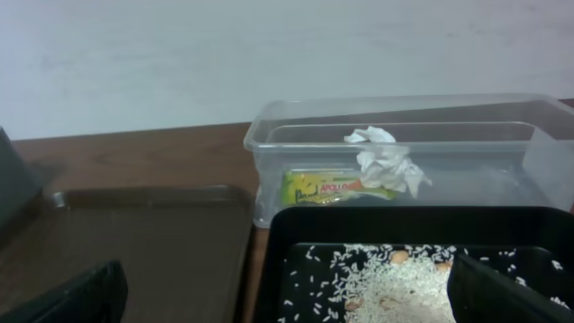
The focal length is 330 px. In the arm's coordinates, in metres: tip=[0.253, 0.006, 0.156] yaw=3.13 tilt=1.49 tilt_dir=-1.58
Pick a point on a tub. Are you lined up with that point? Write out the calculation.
Tub: pixel (415, 128)
Going straight down, the gripper lands: below the image
Error right in the image ~ 0.147 m
Error up in the image ~ 0.287 m
Image right, in the arm's axes = (cos(yaw), sin(yaw)) = (cos(3.13), sin(3.13)) = (-1.000, 0.012)
Image up, in the arm's axes = (-sin(yaw), cos(yaw)) = (-0.012, -1.000)
Move = error right * image right + error up * image up = 0.147 * (-1.000, 0.012) + 0.287 * (-0.012, -1.000) = (-0.150, -0.285) m
Target = tip + move = (0.253, 0.006) + (-0.150, -0.285) = (0.103, -0.279) m
Distance to move = sqrt((-0.150)**2 + (-0.285)**2) = 0.322 m
Lined up (within 0.02 m)? 0.322 >= 0.02, so no
